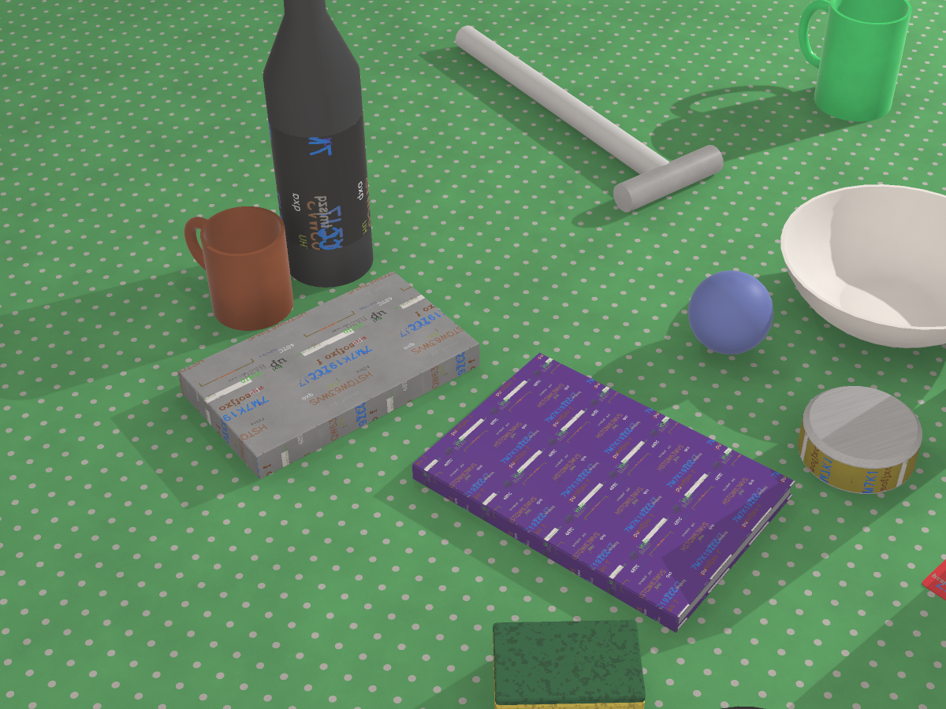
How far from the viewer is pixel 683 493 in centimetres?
100.5

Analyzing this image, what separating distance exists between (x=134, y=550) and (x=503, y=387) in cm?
30.0

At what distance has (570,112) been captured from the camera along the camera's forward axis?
137.8 cm

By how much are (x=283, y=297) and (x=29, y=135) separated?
15.65 inches

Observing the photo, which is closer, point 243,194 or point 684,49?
point 243,194

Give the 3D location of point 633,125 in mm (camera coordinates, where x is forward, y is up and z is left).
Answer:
(1396, 225, -158)

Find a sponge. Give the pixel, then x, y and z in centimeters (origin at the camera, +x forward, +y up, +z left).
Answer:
[567,665], at (87.0, -19.1, -5.8)

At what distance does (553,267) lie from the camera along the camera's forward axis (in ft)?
4.026

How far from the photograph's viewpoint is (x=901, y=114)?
1.405 m

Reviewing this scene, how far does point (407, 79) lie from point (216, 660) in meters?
0.735

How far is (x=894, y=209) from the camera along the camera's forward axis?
3.989 feet

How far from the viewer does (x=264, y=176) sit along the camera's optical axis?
1.337 m

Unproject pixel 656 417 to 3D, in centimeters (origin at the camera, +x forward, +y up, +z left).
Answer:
(106.3, -4.8, -13.7)

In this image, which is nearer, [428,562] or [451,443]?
[428,562]

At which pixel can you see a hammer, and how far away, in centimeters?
[597, 128], 135.2 centimeters

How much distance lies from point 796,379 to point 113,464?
1.735 feet

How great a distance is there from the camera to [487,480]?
1.017 meters

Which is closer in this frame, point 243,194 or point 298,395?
point 298,395

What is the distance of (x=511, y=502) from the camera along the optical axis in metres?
1.001
